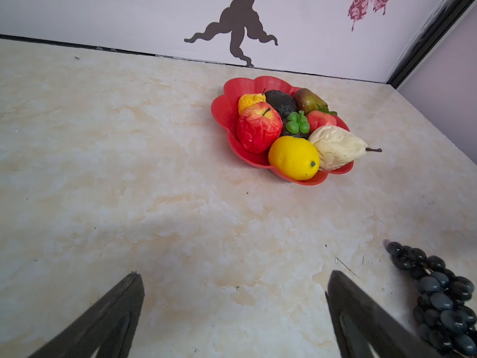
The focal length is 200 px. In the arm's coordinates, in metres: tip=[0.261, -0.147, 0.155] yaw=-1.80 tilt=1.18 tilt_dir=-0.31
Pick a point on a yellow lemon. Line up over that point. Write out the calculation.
Yellow lemon: at (294, 155)
Going straight down, the gripper lands at: (203, 320)
Gap right in the picture ≈ 0.102 m
Gap up in the picture ≈ 0.171 m
Picture right, in the arm's axes = (cos(yaw), sin(yaw)) = (cos(-1.80), sin(-1.80)) = (-0.227, -0.974)
Picture up, in the arm's axes = (-sin(yaw), cos(yaw)) = (0.974, -0.227)
Move = gap right × picture right + gap up × picture up = 0.102 × (-0.227, -0.974) + 0.171 × (0.974, -0.227) = (0.143, -0.138) m
New position = tip + move = (0.261, -0.147) + (0.143, -0.138) = (0.404, -0.285) m
Length of the move = √(0.143² + (-0.138)²) = 0.199 m
Already lined up (within 0.02 m)? 0.199 ≥ 0.02, so no
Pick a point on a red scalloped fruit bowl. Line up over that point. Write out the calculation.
Red scalloped fruit bowl: at (238, 86)
Going straight down, the gripper lands at: (203, 320)
Gap right in the picture ≈ 0.030 m
Gap up in the picture ≈ 0.345 m
Picture right, in the arm's axes = (cos(yaw), sin(yaw)) = (cos(-1.80), sin(-1.80)) = (-0.227, -0.974)
Picture up, in the arm's axes = (-sin(yaw), cos(yaw)) = (0.974, -0.227)
Move = gap right × picture right + gap up × picture up = 0.030 × (-0.227, -0.974) + 0.345 × (0.974, -0.227) = (0.329, -0.108) m
New position = tip + move = (0.261, -0.147) + (0.329, -0.108) = (0.590, -0.255) m
Length of the move = √(0.329² + (-0.108)²) = 0.346 m
Already lined up (within 0.02 m)? 0.346 ≥ 0.02, so no
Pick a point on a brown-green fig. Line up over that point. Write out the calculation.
Brown-green fig: at (308, 101)
Going straight down, the gripper lands at: (203, 320)
Gap right in the picture ≈ 0.161 m
Gap up in the picture ≈ 0.317 m
Picture right, in the arm's axes = (cos(yaw), sin(yaw)) = (cos(-1.80), sin(-1.80)) = (-0.227, -0.974)
Picture up, in the arm's axes = (-sin(yaw), cos(yaw)) = (0.974, -0.227)
Move = gap right × picture right + gap up × picture up = 0.161 × (-0.227, -0.974) + 0.317 × (0.974, -0.227) = (0.272, -0.229) m
New position = tip + move = (0.261, -0.147) + (0.272, -0.229) = (0.533, -0.376) m
Length of the move = √(0.272² + (-0.229)²) = 0.356 m
Already lined up (within 0.02 m)? 0.356 ≥ 0.02, so no
